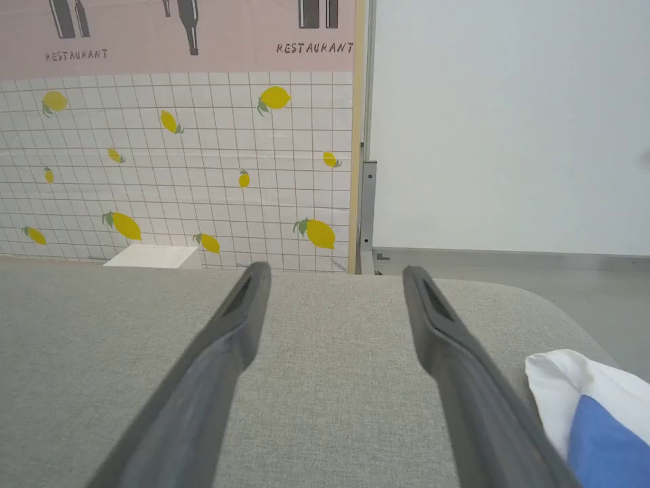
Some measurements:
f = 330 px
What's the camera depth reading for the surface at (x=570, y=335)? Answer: 14.7 in
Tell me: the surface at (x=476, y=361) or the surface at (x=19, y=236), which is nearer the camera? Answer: The surface at (x=476, y=361)
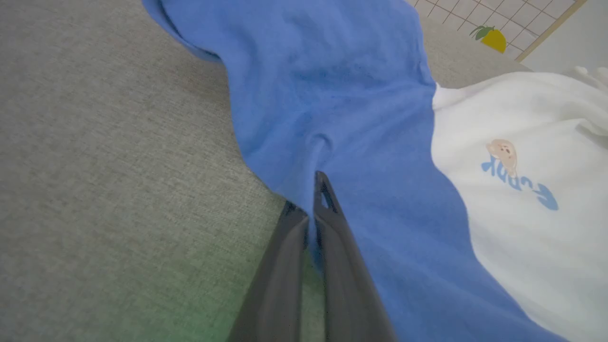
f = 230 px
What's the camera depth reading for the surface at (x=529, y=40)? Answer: 24.7 in
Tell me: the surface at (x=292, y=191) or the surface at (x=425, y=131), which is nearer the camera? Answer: The surface at (x=292, y=191)
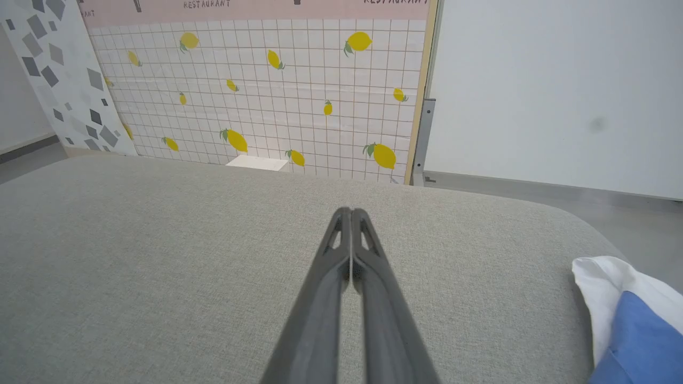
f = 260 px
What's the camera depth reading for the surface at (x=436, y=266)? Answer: 11.6 in
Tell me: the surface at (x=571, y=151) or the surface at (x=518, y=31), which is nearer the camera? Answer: The surface at (x=518, y=31)
